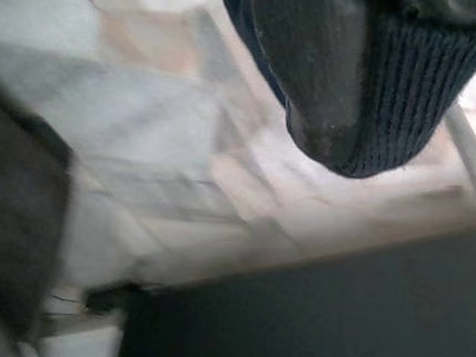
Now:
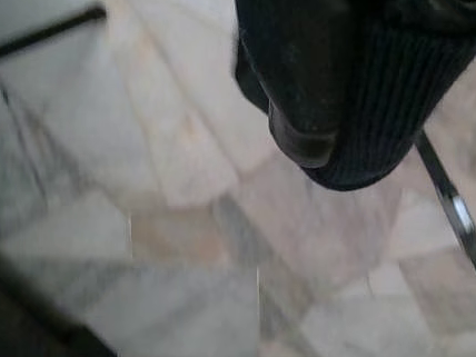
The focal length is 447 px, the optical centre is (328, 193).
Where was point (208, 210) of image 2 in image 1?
[182, 20]
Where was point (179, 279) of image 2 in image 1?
[144, 85]
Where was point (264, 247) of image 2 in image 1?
[230, 66]
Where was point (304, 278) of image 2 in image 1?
[261, 101]
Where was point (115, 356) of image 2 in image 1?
[70, 150]
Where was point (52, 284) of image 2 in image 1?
[9, 70]
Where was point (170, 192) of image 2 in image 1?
out of view
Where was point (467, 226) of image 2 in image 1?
hidden
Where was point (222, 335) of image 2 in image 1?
[178, 143]
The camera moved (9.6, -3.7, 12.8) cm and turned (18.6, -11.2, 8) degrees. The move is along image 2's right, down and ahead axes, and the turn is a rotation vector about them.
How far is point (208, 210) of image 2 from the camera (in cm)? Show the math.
Match in image 1: (182, 20)
Lens distortion: small
Corrected for the turn = (182, 20) rotated by (-18.6, 11.2, -8) degrees = (270, 191)
Parallax in x = 270 - 208 = 62 px
Pixels from centre = 270 - 328 = -58 px
Depth = (focal length × move right - pixels from centre × move ahead) / parallax = (447 × 9.6 - (-58) × 12.8) / 62 = (4291.2 - (-742.4)) / 62 = 5033.6 / 62 = 81.2 cm
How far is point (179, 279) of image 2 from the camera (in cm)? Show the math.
Match in image 1: (144, 85)
Lens distortion: small
Corrected for the turn = (144, 85) rotated by (-18.6, 11.2, -8) degrees = (240, 253)
Parallax in x = 240 - 179 = 61 px
Pixels from centre = 240 - 328 = -88 px
Depth = (focal length × move right - pixels from centre × move ahead) / parallax = (447 × 9.6 - (-88) × 12.8) / 61 = (4291.2 - (-1126.4)) / 61 = 5417.6 / 61 = 88.8 cm
